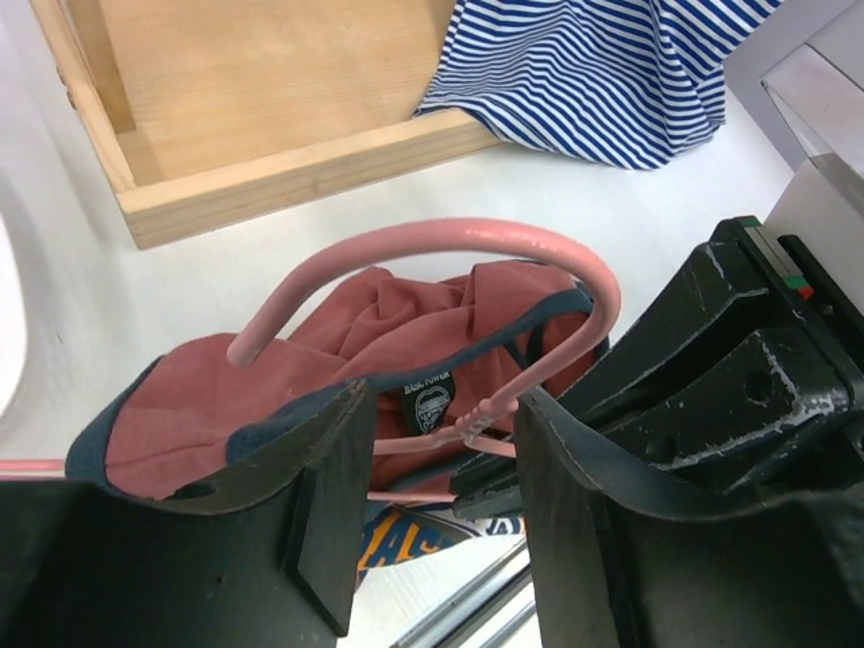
If this photo were printed on thin paper, held up to a light and viewed from the back, on which side would the wooden tray @ (230,111) be: right or left?
right
Relative to the wooden tray @ (230,111), is steering to the right a move away from or toward it?
away from
